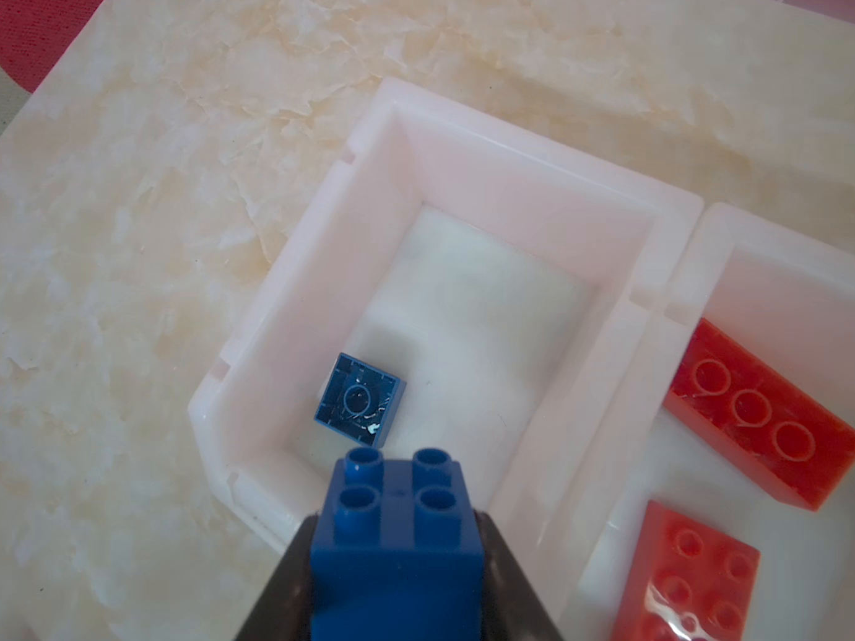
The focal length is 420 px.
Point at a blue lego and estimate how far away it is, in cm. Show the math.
Location: (394, 547)
Endpoints: (311, 567), (483, 567)
Apparent span = 483 - 311 = 172 px
Physical span: about 3.1 cm
Distance = focal length * physical span / apparent span = 420 * 3.1 / 172 = 7.6 cm
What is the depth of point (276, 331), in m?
0.158
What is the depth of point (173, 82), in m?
0.302
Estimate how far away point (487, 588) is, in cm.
7.3
